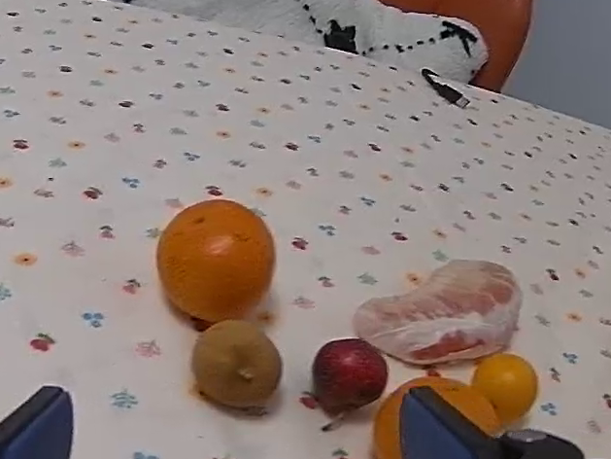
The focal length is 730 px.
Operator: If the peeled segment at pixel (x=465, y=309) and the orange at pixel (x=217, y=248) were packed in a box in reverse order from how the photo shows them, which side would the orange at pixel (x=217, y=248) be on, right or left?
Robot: Right
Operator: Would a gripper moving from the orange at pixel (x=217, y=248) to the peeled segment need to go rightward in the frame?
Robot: Yes
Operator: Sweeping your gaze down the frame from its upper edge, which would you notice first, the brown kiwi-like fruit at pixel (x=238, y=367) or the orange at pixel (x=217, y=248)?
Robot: The orange
